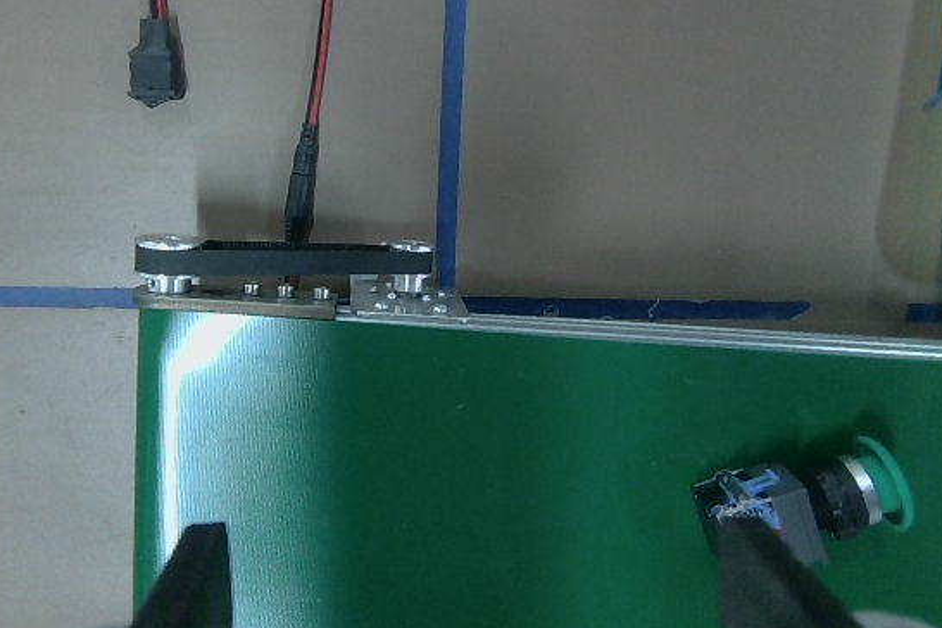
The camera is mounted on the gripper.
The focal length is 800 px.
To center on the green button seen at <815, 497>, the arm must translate right.
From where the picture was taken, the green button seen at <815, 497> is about 13 inches away.
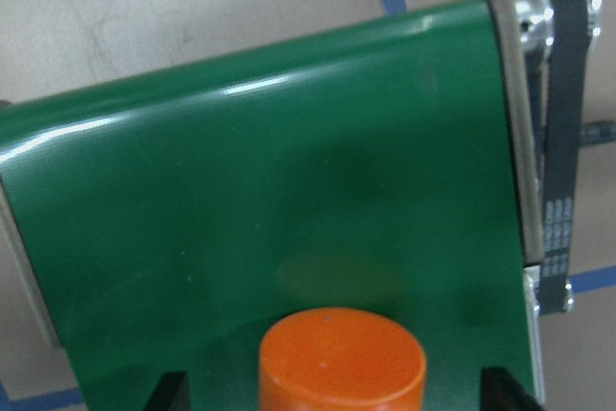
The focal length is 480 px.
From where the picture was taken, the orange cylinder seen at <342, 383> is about 5 inches away.
